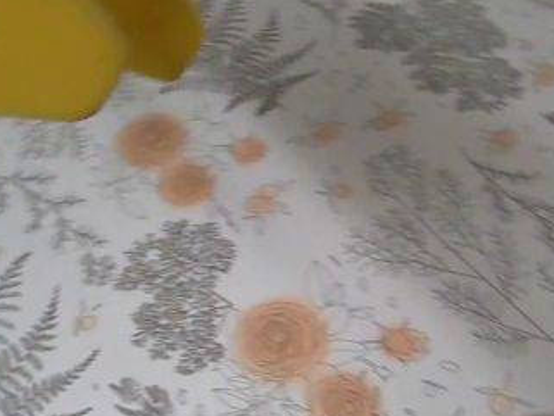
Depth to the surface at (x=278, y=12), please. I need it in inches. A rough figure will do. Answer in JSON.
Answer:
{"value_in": 17}
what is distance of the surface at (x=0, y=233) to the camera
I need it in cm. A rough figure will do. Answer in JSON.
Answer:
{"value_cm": 35}
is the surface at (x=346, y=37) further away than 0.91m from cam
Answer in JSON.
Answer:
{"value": false}
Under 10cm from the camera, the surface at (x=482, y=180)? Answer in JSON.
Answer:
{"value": false}
